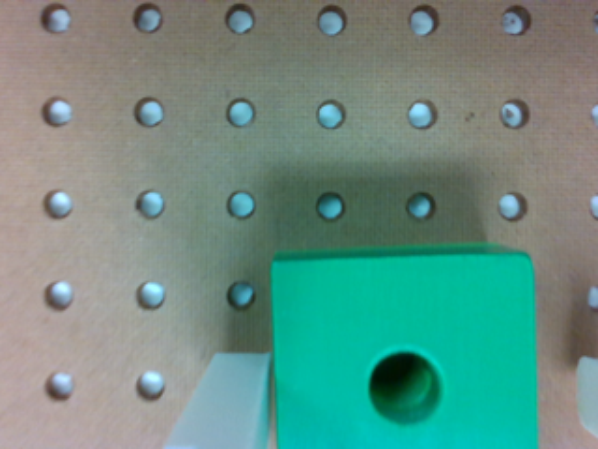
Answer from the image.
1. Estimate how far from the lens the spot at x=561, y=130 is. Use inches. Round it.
Roughly 6in from the viewpoint.
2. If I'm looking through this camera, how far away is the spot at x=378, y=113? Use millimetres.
Roughly 159mm from the viewpoint.
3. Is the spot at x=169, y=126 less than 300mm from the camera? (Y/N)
Y.
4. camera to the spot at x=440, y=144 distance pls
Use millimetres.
Its depth is about 159mm.
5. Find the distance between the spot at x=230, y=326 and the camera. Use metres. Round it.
0.16m or so.
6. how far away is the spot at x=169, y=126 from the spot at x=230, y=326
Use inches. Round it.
Just about 2in.
